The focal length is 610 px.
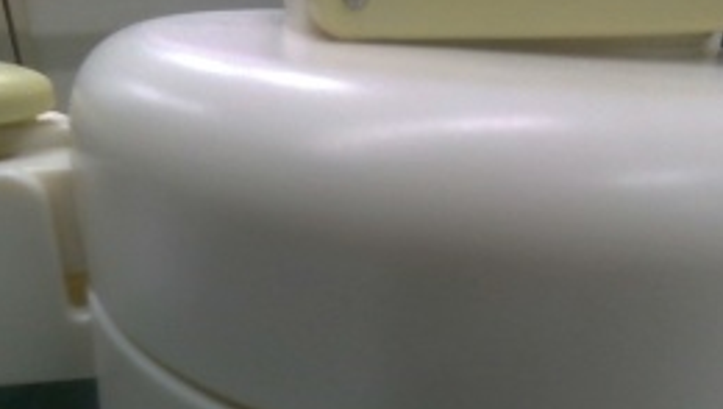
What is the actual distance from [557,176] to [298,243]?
0.053ft

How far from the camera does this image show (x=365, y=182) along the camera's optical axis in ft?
0.121

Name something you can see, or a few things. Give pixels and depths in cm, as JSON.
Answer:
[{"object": "lid", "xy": [485, 240], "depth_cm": 3.6}]

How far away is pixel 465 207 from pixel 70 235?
0.037 m

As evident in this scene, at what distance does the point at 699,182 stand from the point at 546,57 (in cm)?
1.7

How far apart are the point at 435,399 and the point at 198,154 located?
0.023m

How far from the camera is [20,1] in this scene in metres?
1.198

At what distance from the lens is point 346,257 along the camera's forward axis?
0.038 meters

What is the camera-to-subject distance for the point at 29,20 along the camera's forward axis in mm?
1220

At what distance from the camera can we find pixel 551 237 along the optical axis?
36 mm

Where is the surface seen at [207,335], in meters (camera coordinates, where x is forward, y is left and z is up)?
(0.043, 0.011, -0.010)

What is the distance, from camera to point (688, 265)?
3.7 centimetres

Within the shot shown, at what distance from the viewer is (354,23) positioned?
0.162 feet

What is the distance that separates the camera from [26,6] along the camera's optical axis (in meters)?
1.209

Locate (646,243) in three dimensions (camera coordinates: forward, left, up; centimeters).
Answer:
(3.6, -1.7, -0.2)
